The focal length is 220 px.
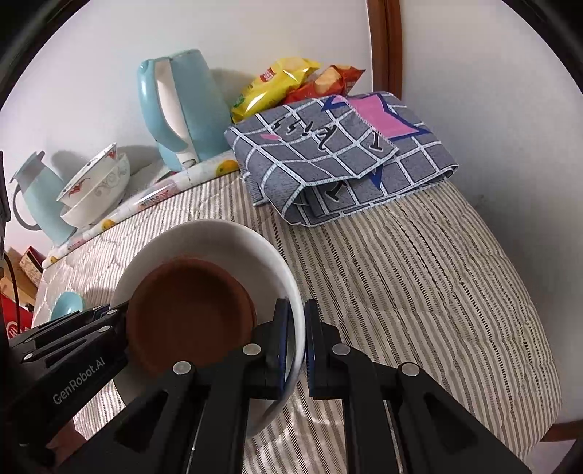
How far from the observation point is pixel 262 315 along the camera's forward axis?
11.8 centimetres

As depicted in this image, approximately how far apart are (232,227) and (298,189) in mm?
90

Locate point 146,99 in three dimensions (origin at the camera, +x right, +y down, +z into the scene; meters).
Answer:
(-0.189, -0.188, 0.187)

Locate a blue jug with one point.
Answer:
(40,197)

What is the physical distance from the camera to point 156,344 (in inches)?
3.79

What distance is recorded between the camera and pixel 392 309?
0.579 feet

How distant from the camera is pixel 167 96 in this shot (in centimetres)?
22.3

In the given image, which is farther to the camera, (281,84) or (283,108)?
(281,84)

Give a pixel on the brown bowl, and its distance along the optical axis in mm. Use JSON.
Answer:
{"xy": [190, 317], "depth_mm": 113}

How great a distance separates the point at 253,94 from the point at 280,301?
365 millimetres

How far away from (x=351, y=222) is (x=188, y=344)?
0.191 m

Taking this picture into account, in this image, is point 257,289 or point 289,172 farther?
point 289,172

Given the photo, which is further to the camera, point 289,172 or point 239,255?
point 289,172

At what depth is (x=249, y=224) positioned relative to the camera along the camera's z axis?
253 mm

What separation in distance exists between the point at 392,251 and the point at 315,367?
16.7 centimetres

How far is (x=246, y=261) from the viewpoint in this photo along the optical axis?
125 mm

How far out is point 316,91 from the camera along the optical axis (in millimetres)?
278

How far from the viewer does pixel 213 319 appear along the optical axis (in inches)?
4.55

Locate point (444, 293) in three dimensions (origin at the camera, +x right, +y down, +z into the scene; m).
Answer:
(0.138, 0.042, 0.174)
